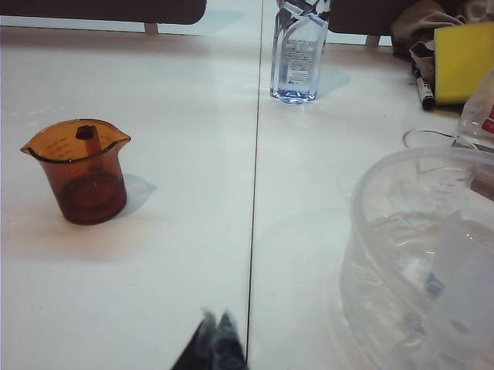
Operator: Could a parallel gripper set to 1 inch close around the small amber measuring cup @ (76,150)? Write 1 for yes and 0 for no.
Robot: 0
